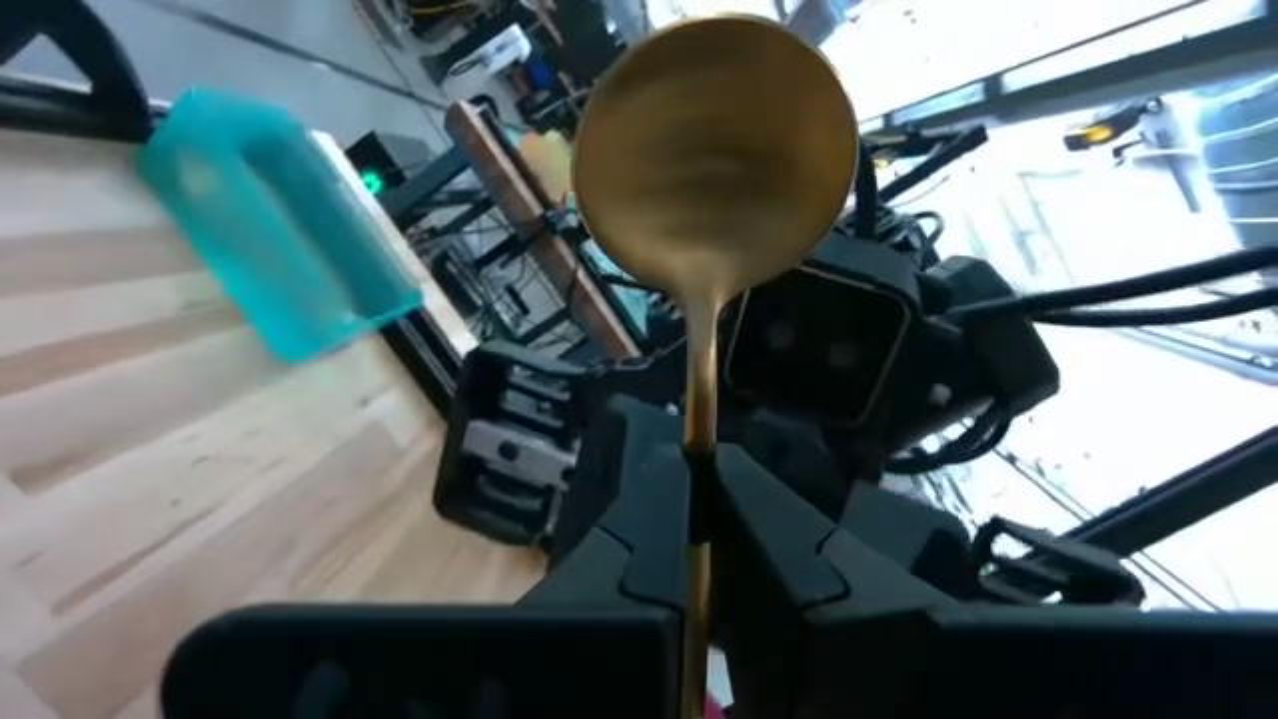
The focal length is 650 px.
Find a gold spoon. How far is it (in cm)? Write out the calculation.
Position in the image: (703, 220)
Endpoints: (573, 152), (787, 268)
Size in the image = sqrt((787 - 573)**2 + (268 - 152)**2) = 243 px
True size ~ 3.5 cm
Depth = focal length * true size / size in the image = 650 * 3.5 / 243 = 9.4 cm
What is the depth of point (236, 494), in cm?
35.2
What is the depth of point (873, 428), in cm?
19.6
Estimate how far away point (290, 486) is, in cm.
39.0
